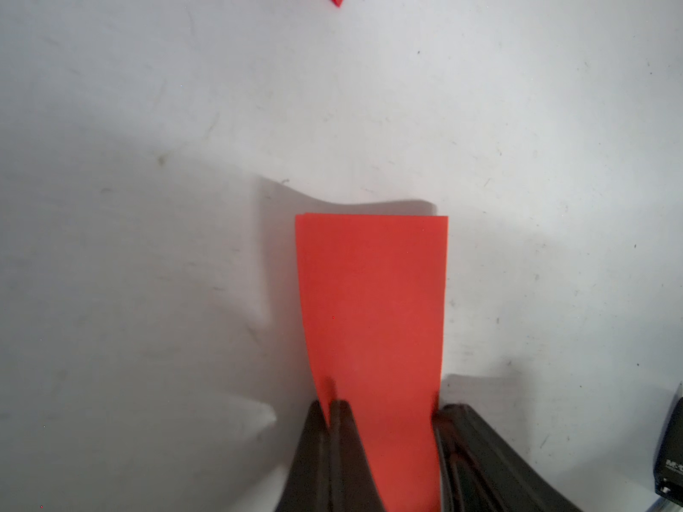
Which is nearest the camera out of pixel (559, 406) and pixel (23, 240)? pixel (23, 240)
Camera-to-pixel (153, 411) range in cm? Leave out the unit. 7.4
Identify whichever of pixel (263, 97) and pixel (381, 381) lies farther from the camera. pixel (381, 381)
